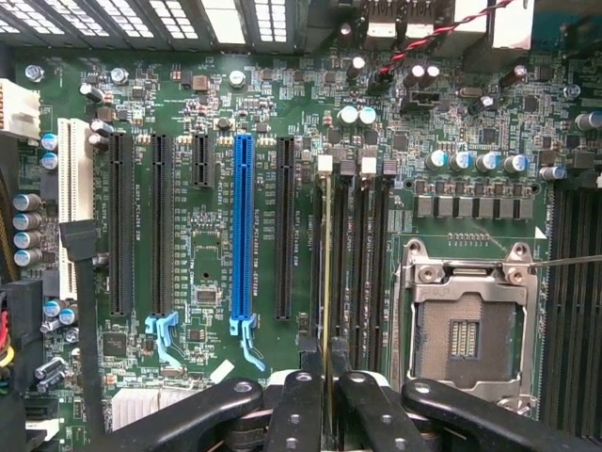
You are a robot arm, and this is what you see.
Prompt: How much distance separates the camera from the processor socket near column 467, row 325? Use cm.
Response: 19.1

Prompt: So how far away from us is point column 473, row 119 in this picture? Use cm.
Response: 18.8

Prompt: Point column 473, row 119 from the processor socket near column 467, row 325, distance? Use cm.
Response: 10.6

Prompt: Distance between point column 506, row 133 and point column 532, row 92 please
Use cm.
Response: 2.5

